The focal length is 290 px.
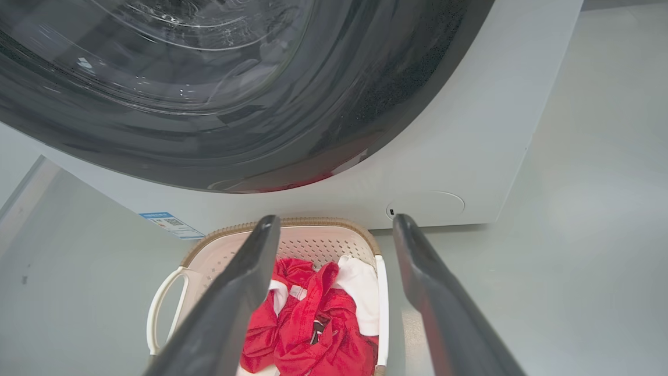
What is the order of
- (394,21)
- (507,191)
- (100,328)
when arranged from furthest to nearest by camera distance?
1. (100,328)
2. (507,191)
3. (394,21)

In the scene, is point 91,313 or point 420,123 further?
point 91,313

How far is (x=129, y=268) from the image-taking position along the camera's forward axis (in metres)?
0.683

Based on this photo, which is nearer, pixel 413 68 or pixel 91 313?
pixel 413 68

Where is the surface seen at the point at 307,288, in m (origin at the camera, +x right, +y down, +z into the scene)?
(-0.039, 0.147, 0.409)

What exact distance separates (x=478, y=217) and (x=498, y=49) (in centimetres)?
27.9

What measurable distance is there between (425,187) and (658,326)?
36.4 cm

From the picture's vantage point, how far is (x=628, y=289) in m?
0.363

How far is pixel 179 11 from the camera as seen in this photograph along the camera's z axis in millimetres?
277

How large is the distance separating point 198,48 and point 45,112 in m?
0.189

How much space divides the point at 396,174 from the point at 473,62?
0.158m

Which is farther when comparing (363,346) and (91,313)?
(91,313)

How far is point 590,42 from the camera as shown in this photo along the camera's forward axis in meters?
0.674

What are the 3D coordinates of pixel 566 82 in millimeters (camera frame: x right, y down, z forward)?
(514, -235, 621)

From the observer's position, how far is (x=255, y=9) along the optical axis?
257 millimetres

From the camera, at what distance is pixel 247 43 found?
0.888 ft

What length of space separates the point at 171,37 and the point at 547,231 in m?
0.572

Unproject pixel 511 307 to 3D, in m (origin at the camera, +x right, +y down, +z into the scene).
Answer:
(0.265, 0.177, 0.396)

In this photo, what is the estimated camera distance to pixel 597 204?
0.448m

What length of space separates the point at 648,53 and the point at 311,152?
0.835 metres

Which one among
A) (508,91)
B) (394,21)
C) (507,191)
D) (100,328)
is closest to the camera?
(394,21)

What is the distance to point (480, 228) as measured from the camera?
484 mm

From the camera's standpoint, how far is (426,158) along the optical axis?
0.347 metres
